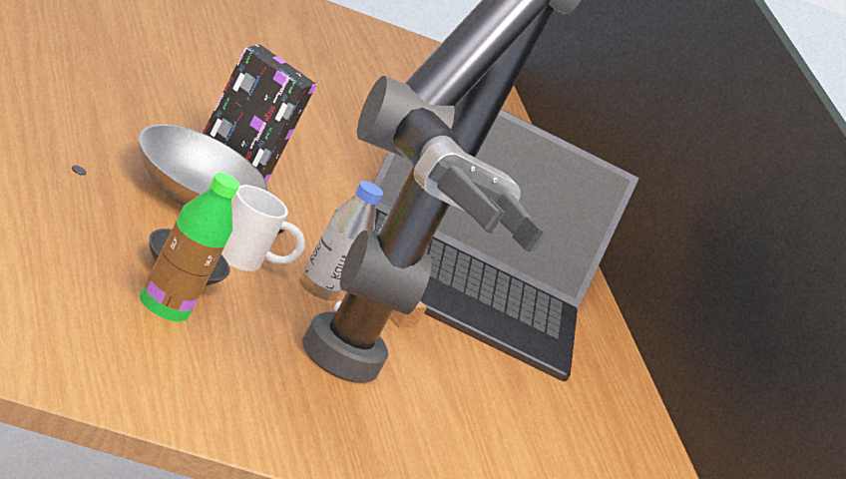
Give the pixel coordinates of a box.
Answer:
[260,108]

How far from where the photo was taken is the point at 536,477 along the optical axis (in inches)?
125.73

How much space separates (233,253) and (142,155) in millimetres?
176

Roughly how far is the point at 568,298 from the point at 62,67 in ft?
2.34

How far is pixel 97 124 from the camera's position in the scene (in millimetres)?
3456

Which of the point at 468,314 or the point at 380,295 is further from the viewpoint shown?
the point at 468,314

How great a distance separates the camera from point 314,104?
3.83 m

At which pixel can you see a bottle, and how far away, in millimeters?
(191, 251), 3070 millimeters

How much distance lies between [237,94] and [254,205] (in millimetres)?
209

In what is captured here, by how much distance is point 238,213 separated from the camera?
3.27 m

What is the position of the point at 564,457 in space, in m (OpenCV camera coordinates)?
(0.165, 0.254, 3.269)

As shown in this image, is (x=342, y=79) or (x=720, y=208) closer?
(x=720, y=208)

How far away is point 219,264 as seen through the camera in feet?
10.62

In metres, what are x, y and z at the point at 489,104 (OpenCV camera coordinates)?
(0.072, -0.147, 3.058)

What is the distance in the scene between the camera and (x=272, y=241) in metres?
3.31

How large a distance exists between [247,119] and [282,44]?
502 millimetres

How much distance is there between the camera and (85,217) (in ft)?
10.59

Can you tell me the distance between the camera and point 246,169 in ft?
11.33

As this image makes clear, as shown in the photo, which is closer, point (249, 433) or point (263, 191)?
point (249, 433)
